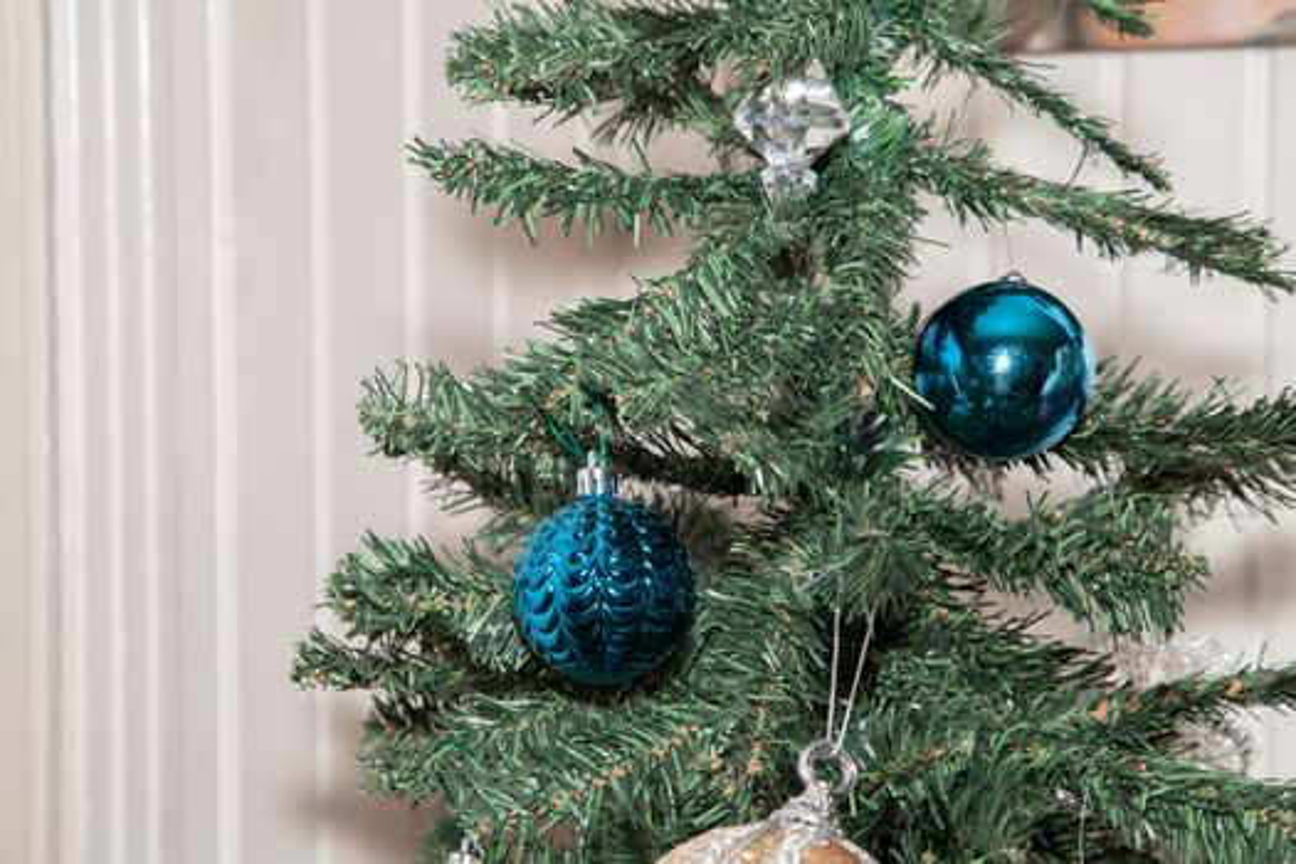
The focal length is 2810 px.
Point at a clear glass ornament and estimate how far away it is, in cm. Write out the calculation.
Location: (793, 134)
Opposite edges: (776, 208), (803, 77)
Apparent span = sqrt((803 - 776)^2 + (208 - 77)^2) = 134 px
Real span: about 4.5 cm
Distance = focal length * real span / apparent span = 2810 * 4.5 / 134 = 94.4 cm
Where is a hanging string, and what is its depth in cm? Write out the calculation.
Location: (855, 680)
Opposite edges: (835, 746), (870, 610)
Apparent span = sqrt((870 - 835)^2 + (746 - 610)^2) = 140 px
Real span: about 4.7 cm
Distance = focal length * real span / apparent span = 2810 * 4.7 / 140 = 94.3 cm
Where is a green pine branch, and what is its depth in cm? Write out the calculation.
Location: (576, 188)
Opposite edges: (413, 161), (759, 201)
Apparent span = sqrt((759 - 413)^2 + (201 - 161)^2) = 348 px
Real span: about 11.9 cm
Distance = focal length * real span / apparent span = 2810 * 11.9 / 348 = 96.1 cm
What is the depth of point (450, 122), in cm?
124.2
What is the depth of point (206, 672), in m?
1.25
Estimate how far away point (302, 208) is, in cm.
123.5
